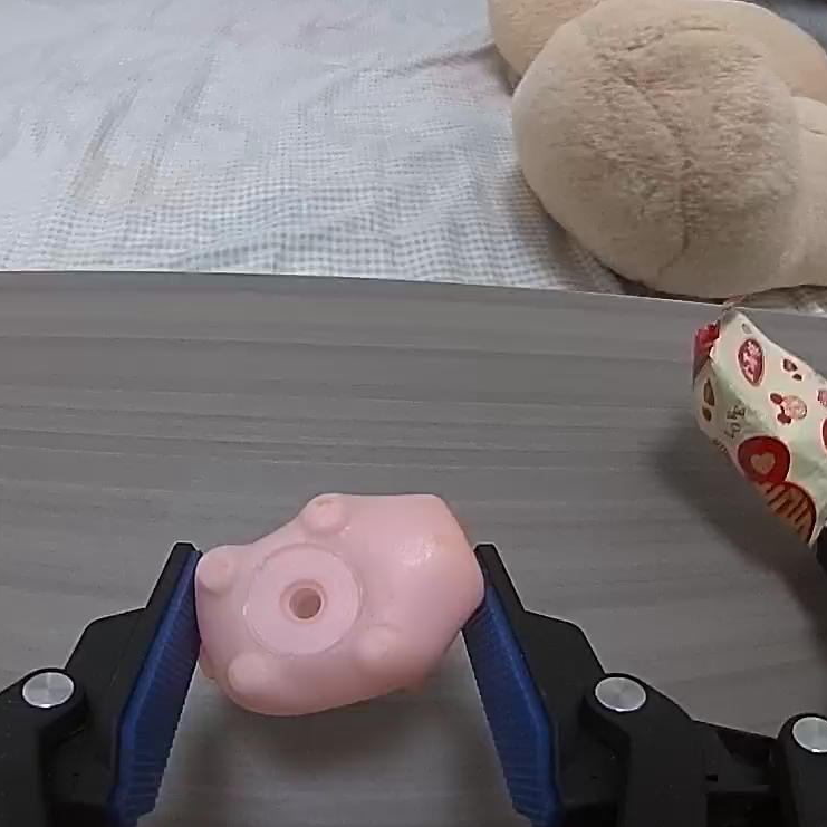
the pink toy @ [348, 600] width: 4.4 cm.
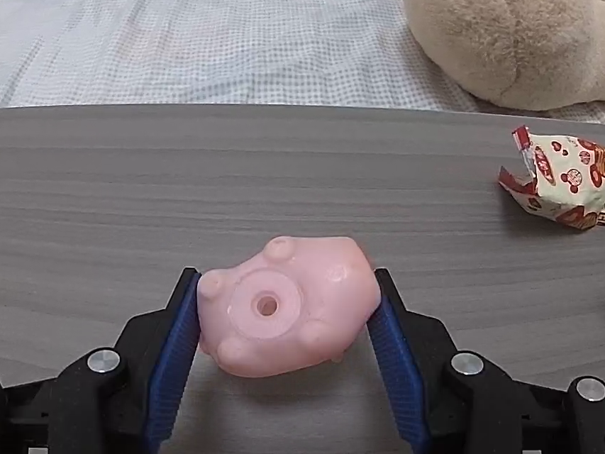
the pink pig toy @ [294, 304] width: 4.5 cm.
